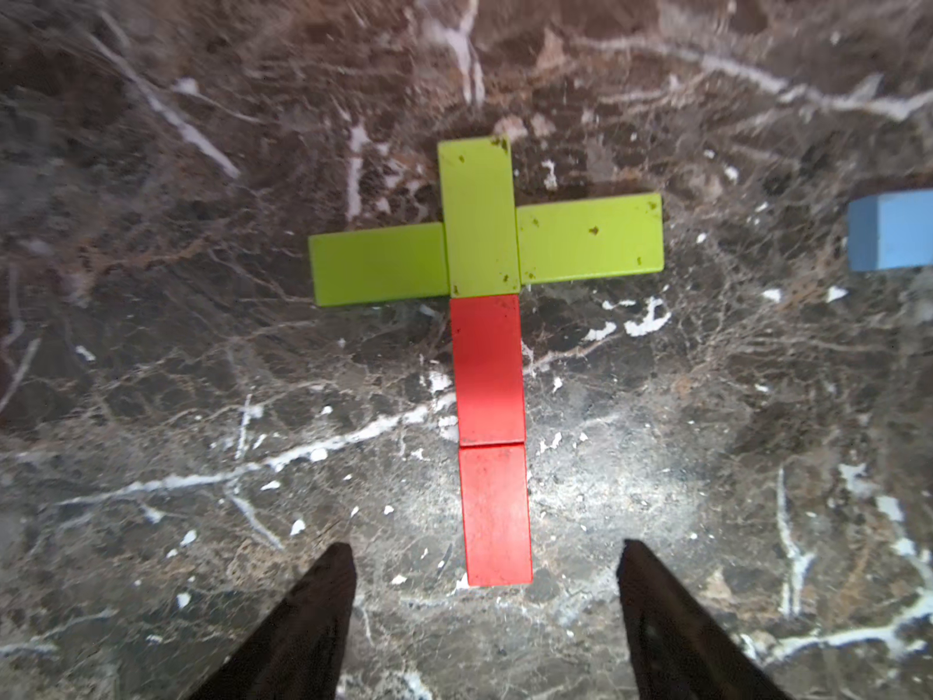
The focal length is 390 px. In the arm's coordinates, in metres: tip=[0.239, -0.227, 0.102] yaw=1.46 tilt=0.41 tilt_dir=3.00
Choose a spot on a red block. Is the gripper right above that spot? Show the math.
Red block: at (491, 468)
Going straight down, the gripper lands at: (482, 451)
Gap right in the picture ~ 0.004 m
Gap up in the picture ~ -0.008 m
Picture right, in the arm's axes = (cos(yaw), sin(yaw)) = (cos(1.46), sin(1.46)) = (0.111, 0.994)
Picture up, in the arm's axes = (-sin(yaw), cos(yaw)) = (-0.994, 0.111)
Move = gap right * picture right + gap up * picture up = 0.004 * (0.111, 0.994) + (-0.008) * (-0.994, 0.111) = (0.008, 0.003) m
Goal = tip + move = (0.239, -0.227) + (0.008, 0.003) = (0.247, -0.224) m
Length of the move = sqrt(0.008**2 + 0.003**2) = 0.009 m
Lined up (within 0.02 m)? 0.009 < 0.02, so yes
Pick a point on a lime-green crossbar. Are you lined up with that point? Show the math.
Lime-green crossbar: at (585, 239)
Going straight down, the gripper lands at: (482, 451)
Gap right in the picture ~ 0.043 m
Gap up in the picture ~ 0.084 m
Picture right, in the arm's axes = (cos(yaw), sin(yaw)) = (cos(1.46), sin(1.46)) = (0.111, 0.994)
Picture up, in the arm's axes = (-sin(yaw), cos(yaw)) = (-0.994, 0.111)
Move = gap right * picture right + gap up * picture up = 0.043 * (0.111, 0.994) + 0.084 * (-0.994, 0.111) = (-0.079, 0.052) m
Goal = tip + move = (0.239, -0.227) + (-0.079, 0.052) = (0.160, -0.175) m
Length of the move = sqrt((-0.079)**2 + 0.052**2) = 0.095 m
Lined up (within 0.02 m)? 0.095 >= 0.02, so no
